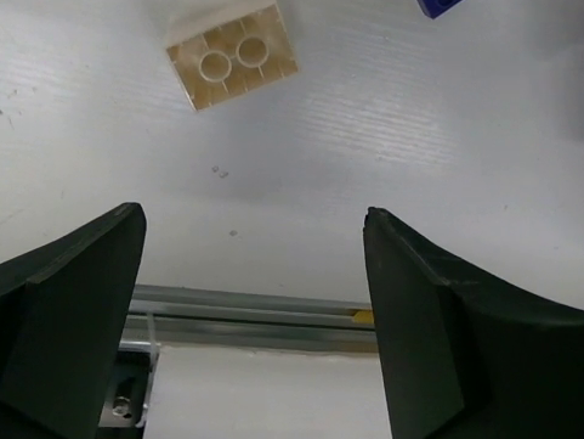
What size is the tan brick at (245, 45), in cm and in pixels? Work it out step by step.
True size ≈ 4.6 cm
Edge pixels: (176, 74), (286, 29)
Size in the image = √((286 - 176)² + (74 - 29)²) = 119 px
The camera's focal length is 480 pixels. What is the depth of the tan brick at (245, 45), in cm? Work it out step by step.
Distance from the camera = focal length · true size / size in the image = 480 · 4.6 / 119 = 18.6 cm
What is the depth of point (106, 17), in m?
0.194
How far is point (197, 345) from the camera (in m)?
0.299
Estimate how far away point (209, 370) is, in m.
0.312
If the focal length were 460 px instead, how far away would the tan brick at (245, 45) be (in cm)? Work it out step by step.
Distance from the camera = focal length · true size / size in the image = 460 · 4.6 / 119 = 17.8 cm
